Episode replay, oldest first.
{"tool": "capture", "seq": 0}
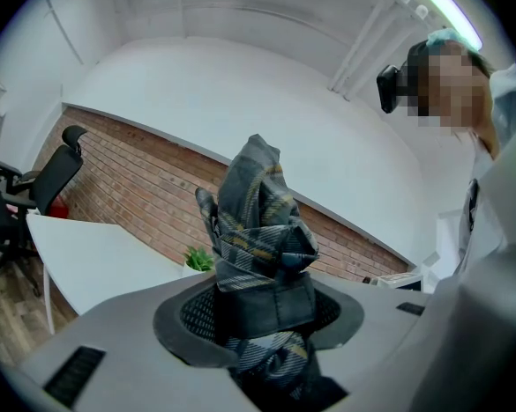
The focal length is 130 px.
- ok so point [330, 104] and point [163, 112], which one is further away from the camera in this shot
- point [330, 104]
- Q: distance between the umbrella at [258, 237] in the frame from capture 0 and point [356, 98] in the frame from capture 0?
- 208.3 cm
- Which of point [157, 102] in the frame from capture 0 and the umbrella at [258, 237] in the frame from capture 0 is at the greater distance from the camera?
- point [157, 102] in the frame from capture 0
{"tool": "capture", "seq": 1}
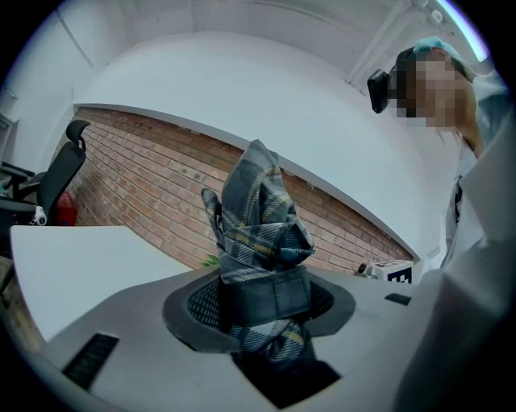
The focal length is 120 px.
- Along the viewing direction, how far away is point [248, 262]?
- 7.6 cm
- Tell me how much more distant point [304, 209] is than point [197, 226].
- 8.9 cm
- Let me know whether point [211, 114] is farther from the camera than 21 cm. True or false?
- true
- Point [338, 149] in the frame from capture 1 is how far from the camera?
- 59.5 cm
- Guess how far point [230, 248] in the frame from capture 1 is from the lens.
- 8.1 cm
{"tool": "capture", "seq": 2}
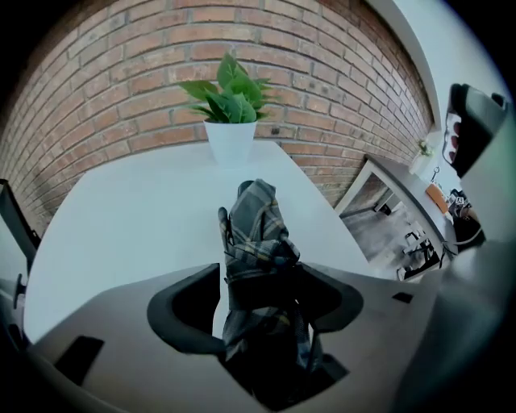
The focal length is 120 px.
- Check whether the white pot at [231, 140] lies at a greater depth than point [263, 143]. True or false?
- false
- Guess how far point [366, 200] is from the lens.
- 102.1 cm
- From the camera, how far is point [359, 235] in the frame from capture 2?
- 102.8 cm
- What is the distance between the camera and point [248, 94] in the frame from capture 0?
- 85.1 cm
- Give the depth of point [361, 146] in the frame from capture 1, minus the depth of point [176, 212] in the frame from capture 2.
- 43.9 cm
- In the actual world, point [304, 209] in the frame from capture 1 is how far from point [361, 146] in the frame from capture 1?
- 60.6 cm
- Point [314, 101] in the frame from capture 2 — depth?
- 34.1 cm
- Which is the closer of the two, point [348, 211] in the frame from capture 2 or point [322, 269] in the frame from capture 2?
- point [322, 269] in the frame from capture 2
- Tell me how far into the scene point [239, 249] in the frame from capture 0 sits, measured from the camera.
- 7.9 cm
